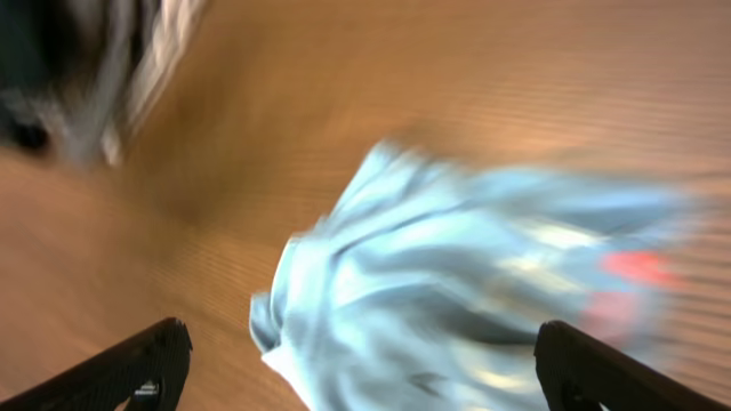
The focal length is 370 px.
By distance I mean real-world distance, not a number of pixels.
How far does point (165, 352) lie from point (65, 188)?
48.7 cm

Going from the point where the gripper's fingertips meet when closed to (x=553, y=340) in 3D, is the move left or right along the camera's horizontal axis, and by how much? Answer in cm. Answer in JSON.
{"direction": "right", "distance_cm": 4.6}

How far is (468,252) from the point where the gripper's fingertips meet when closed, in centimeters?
15.3

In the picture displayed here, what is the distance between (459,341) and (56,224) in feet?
1.621

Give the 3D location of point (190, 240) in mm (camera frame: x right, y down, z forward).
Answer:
(-163, 35, 350)

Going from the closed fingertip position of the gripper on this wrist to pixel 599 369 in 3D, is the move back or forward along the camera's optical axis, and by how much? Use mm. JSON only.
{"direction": "back", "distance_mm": 24}

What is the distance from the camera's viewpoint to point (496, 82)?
24.0 cm

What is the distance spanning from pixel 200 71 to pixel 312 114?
145 millimetres

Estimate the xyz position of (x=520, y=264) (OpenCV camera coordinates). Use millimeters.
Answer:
(95, 36, 222)

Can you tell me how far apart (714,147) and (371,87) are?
0.673 ft

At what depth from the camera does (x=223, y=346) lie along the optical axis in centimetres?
32.3

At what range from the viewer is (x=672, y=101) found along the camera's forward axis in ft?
0.655

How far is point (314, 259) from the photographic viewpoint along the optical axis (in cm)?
26.8

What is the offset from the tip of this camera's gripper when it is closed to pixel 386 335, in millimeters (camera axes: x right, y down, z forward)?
(16, 52, 150)

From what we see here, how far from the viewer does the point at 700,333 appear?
18.8 cm

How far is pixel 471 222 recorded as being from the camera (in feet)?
0.767

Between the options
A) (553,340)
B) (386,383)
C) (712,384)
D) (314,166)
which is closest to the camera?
(553,340)

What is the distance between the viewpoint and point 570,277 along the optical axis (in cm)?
21.1

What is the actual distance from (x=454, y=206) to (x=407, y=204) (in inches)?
1.21

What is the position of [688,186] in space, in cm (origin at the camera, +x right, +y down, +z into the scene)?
(17.2, -0.9, 19.4)

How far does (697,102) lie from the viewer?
0.639ft

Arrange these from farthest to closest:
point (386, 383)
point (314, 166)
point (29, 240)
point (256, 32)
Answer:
point (29, 240), point (256, 32), point (314, 166), point (386, 383)

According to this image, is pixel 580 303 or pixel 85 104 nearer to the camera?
pixel 580 303

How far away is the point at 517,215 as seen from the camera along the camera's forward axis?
225 millimetres

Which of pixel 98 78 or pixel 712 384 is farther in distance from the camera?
pixel 98 78

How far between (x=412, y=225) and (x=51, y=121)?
1.185 feet
